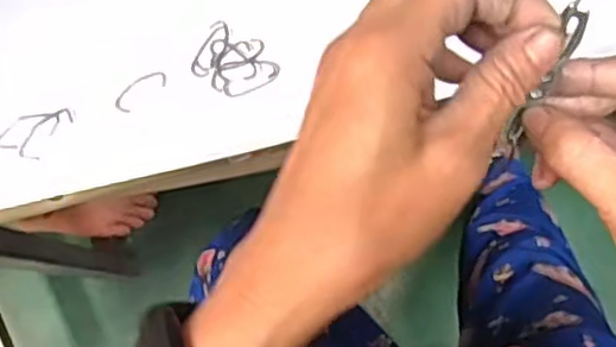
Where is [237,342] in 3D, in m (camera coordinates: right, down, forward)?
(-0.021, 0.051, 0.238)

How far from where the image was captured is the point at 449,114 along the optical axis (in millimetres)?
233

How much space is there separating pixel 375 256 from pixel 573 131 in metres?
0.093

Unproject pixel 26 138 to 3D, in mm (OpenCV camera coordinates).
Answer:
(-161, -21, 435)

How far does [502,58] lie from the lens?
237 millimetres

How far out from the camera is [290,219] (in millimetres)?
226

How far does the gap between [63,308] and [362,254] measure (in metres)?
1.052

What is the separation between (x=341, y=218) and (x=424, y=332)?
98.6cm

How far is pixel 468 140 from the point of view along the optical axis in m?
0.227

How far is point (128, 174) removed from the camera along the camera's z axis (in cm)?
44.3

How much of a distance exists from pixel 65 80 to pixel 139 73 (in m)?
0.043

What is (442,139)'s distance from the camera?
0.742 ft

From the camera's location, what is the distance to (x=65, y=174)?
43.7 centimetres

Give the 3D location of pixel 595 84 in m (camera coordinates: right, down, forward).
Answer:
(0.102, -0.032, 0.267)

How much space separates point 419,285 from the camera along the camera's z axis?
1.170 metres

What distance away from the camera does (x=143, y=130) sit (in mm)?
440

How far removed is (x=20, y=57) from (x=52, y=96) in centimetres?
3.2
